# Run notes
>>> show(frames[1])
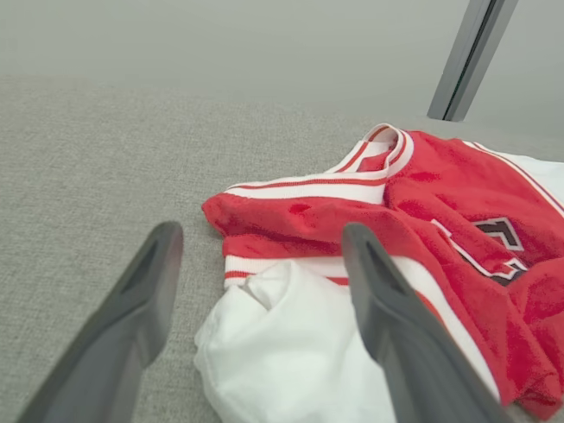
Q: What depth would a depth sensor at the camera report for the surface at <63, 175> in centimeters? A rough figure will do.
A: 26 cm.
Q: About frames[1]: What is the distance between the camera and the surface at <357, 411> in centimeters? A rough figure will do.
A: 14 cm.
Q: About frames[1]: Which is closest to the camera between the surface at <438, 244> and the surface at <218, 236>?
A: The surface at <438, 244>.
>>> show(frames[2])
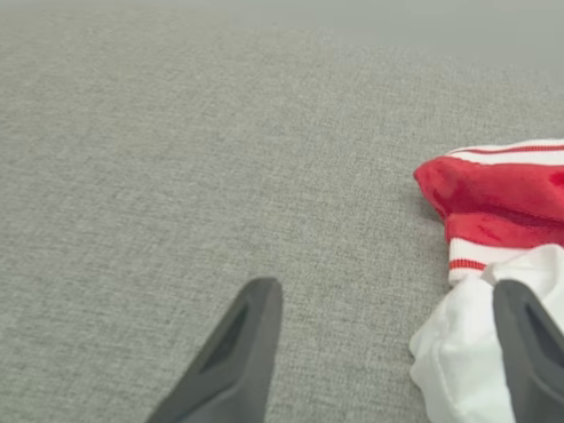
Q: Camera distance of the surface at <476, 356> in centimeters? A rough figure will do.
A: 13 cm.
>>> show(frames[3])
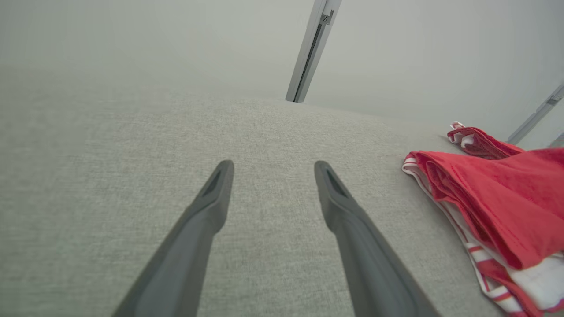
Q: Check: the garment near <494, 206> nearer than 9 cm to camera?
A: No.
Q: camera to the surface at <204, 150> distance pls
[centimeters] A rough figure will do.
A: 20 cm.
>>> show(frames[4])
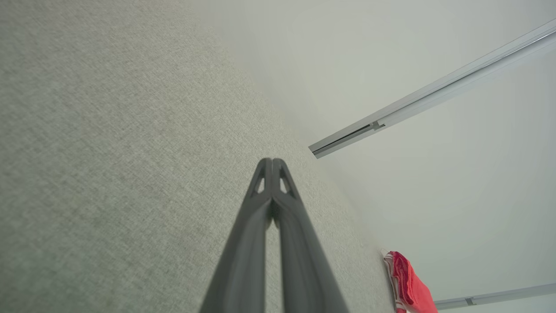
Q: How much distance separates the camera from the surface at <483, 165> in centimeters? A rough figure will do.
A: 70 cm.
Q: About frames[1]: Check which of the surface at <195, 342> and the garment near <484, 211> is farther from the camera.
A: The garment near <484, 211>.
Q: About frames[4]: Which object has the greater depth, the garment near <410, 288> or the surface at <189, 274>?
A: The garment near <410, 288>.
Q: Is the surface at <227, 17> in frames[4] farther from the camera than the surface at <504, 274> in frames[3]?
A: Yes.
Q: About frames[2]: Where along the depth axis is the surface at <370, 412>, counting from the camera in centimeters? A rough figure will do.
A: 15 cm.
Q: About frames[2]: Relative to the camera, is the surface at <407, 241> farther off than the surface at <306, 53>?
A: No.
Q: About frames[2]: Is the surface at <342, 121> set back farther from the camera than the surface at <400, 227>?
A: Yes.
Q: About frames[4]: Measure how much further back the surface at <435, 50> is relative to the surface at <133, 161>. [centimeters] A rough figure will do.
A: 41 cm.
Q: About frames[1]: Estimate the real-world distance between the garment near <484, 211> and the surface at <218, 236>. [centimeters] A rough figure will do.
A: 15 cm.
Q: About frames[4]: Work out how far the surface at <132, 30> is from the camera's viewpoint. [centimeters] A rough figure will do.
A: 20 cm.
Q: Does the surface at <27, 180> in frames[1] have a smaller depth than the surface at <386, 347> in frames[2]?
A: No.
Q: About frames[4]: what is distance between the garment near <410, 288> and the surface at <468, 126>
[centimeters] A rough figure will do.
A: 53 cm.
